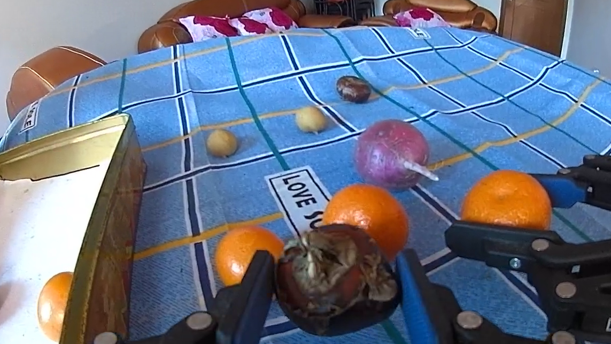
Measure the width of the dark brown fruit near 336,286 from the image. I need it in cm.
3.9 centimetres

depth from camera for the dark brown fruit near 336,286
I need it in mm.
100 millimetres

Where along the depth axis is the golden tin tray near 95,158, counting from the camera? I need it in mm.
252 millimetres

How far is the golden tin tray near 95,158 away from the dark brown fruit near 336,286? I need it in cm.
27.8 centimetres

